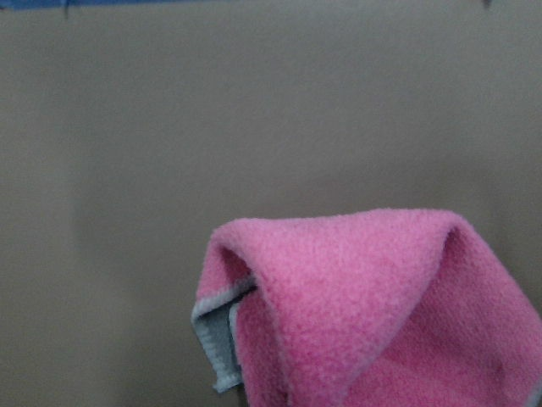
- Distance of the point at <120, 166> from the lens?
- 18.2 cm
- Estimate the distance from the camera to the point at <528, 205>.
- 18.0 cm
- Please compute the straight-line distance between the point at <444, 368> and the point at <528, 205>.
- 8.3 cm
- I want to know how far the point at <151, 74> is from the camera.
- 17.7 cm
